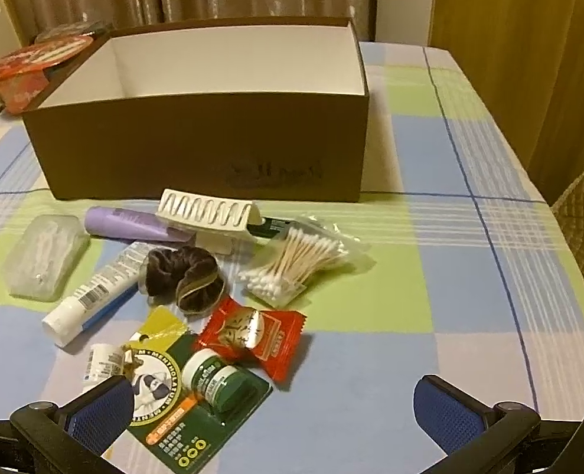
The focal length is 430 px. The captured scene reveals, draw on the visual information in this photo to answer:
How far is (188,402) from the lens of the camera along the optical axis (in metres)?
0.28

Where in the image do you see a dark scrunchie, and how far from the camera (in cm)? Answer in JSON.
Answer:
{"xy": [182, 278], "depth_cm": 34.4}

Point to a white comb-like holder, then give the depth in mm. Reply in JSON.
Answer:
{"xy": [209, 212], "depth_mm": 357}

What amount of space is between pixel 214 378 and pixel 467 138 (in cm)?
43.7

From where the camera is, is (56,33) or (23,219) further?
(56,33)

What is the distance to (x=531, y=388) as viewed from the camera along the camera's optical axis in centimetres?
28.0

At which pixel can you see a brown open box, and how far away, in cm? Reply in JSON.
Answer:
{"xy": [206, 148], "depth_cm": 40.0}

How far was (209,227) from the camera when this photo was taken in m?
0.35

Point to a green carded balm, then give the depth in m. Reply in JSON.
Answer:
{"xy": [206, 396], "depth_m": 0.262}

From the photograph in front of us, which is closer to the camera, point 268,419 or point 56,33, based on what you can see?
point 268,419

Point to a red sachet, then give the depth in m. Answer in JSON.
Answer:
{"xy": [251, 336], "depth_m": 0.289}

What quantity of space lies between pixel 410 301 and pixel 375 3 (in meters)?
1.44

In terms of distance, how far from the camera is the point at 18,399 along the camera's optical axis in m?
0.27

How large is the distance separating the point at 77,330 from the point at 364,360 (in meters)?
0.22

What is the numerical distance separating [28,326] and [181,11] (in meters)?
1.55

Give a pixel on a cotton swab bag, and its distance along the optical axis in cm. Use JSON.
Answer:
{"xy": [294, 262], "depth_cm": 34.7}

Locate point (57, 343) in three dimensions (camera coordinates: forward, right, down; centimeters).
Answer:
(30.3, -18.3, 8.1)

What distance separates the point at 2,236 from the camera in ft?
1.35

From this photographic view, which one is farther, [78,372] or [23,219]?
[23,219]

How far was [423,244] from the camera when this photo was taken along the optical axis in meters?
0.39

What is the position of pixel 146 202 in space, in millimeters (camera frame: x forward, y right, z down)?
(443, -151, -37)

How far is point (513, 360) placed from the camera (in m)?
0.30

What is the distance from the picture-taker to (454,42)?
2.545 feet
